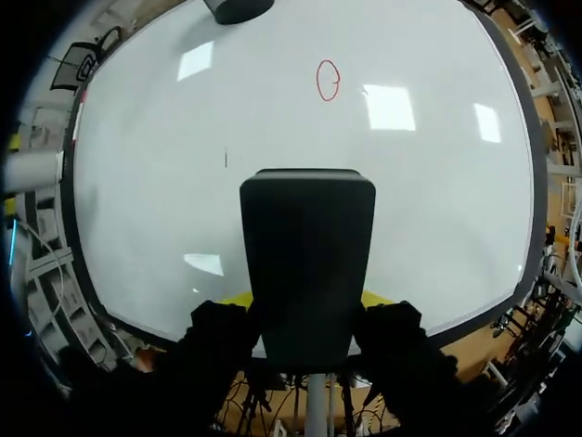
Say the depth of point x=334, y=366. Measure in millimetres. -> It's roughly 97 millimetres from the lens.
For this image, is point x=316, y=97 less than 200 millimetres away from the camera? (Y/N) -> Y.
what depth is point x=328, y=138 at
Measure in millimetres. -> I'd say 158 millimetres.
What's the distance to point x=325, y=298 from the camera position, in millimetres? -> I'd say 81 millimetres.
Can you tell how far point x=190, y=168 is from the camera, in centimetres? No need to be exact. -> Around 18 centimetres.
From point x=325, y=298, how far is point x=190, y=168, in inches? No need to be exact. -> Somewhere around 7 inches.
